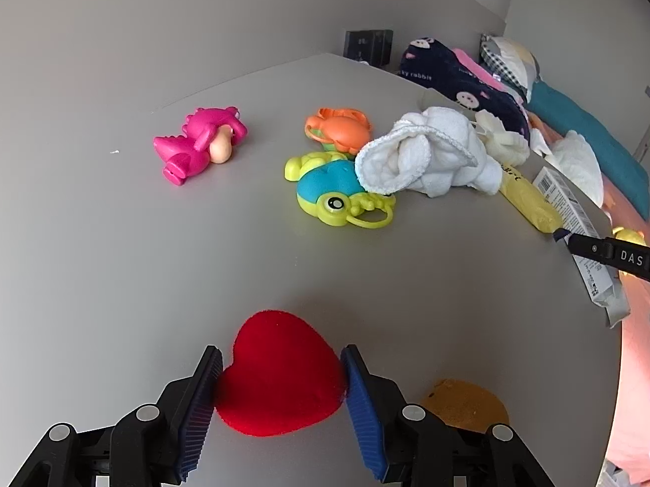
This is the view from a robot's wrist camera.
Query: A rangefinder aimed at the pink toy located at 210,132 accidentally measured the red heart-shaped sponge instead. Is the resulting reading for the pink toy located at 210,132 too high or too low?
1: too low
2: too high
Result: 1
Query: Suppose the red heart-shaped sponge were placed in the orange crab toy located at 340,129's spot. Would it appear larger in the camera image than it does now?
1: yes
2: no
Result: 2
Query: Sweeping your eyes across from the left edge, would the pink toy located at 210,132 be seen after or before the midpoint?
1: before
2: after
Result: 1
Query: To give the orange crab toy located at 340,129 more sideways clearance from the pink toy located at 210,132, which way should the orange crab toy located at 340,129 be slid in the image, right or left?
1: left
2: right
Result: 2
